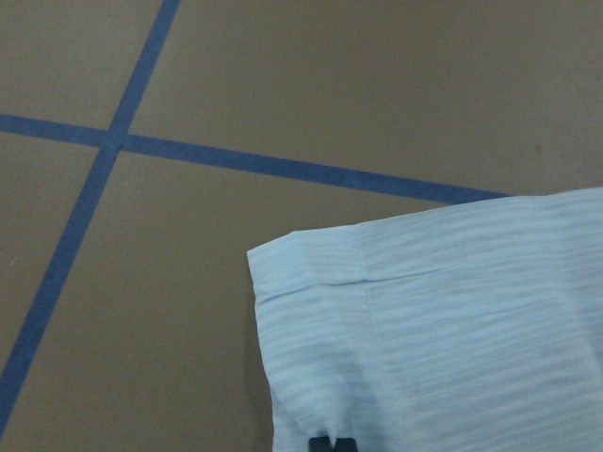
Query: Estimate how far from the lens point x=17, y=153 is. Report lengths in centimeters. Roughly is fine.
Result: 21 cm.
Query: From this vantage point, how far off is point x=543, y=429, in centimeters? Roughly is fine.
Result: 16 cm.
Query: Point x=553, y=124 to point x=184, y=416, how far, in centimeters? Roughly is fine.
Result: 21 cm.
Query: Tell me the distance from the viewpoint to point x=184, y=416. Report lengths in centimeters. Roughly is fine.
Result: 17 cm.
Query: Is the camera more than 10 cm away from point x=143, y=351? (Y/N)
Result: Y.
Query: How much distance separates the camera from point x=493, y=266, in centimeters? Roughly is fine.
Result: 18 cm.
